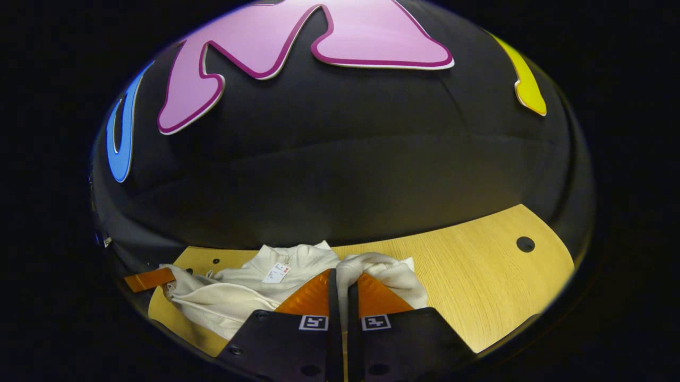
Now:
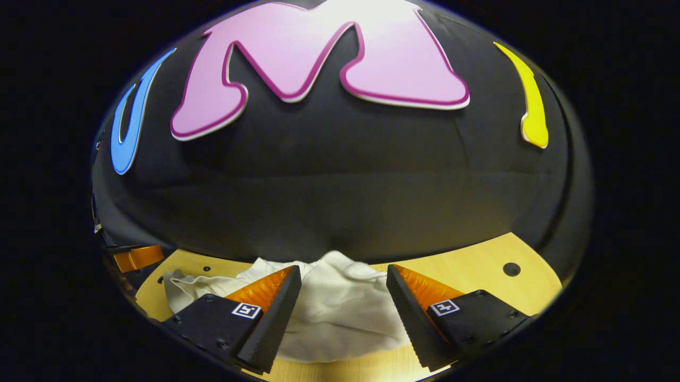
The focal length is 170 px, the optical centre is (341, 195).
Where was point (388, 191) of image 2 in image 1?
[383, 159]
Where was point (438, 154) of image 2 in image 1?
[431, 115]
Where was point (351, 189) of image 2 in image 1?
[343, 159]
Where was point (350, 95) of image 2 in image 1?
[324, 64]
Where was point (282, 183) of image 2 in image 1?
[271, 161]
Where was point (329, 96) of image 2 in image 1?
[304, 69]
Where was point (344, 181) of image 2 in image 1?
[334, 151]
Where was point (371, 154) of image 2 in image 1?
[358, 119]
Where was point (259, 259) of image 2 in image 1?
[264, 246]
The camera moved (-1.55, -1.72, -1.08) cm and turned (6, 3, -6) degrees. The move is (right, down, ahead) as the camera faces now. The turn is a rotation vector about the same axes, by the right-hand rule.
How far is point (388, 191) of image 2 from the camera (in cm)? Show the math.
Match in image 1: (383, 159)
Lens distortion: too large to triangulate
Depth ≈ 20.0 cm
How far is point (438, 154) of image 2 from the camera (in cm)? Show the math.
Match in image 1: (431, 115)
Lens distortion: too large to triangulate
Depth ≈ 17.3 cm
